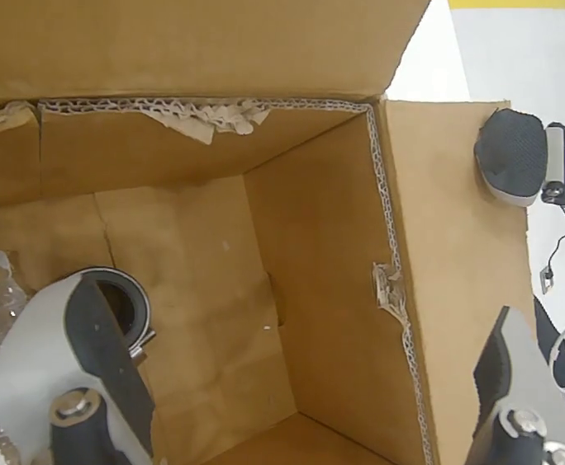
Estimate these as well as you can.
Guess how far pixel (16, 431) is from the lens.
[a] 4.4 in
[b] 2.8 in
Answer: b
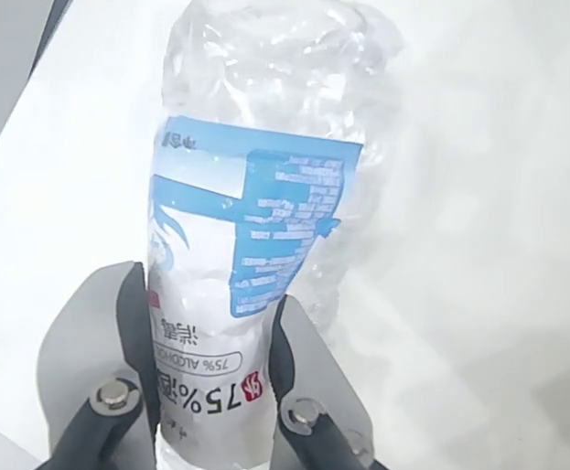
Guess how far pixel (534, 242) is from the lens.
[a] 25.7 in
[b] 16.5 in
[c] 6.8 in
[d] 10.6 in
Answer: c
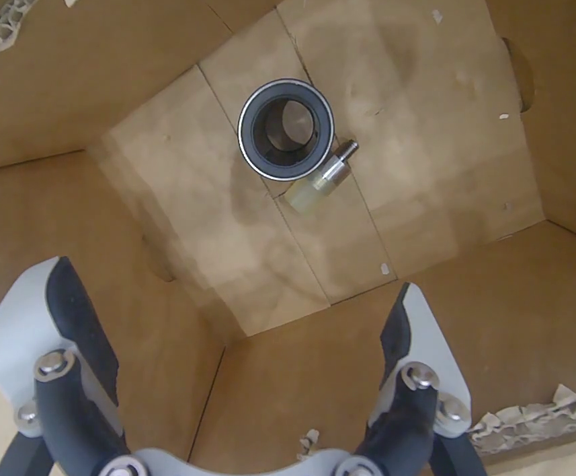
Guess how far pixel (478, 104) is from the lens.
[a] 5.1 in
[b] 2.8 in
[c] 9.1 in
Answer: c
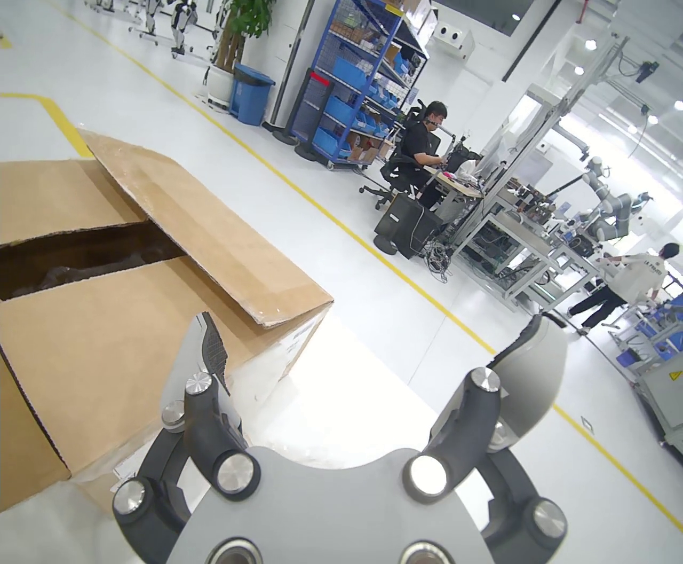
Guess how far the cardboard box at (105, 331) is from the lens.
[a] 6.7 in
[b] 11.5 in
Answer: a
